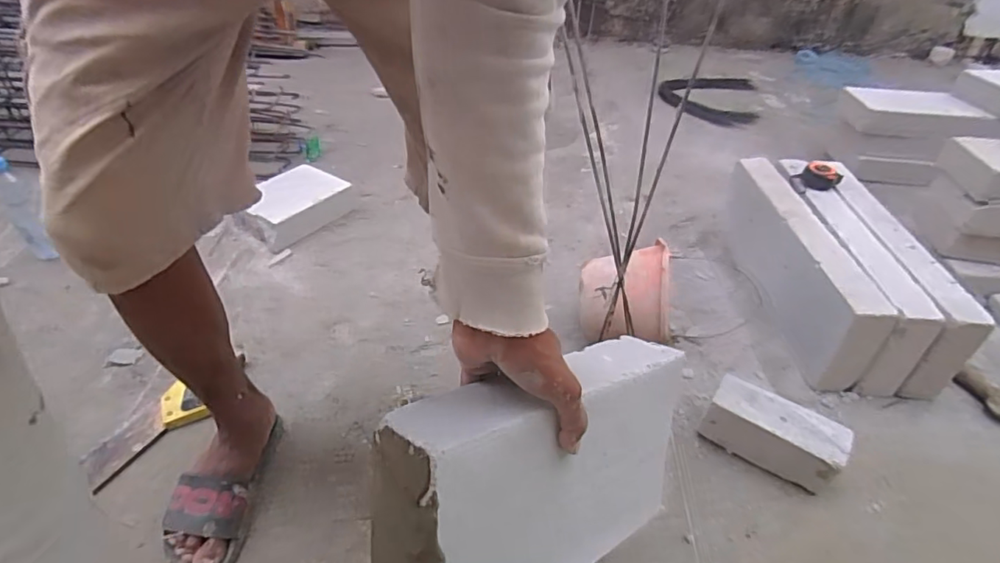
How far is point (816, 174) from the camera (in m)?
1.242
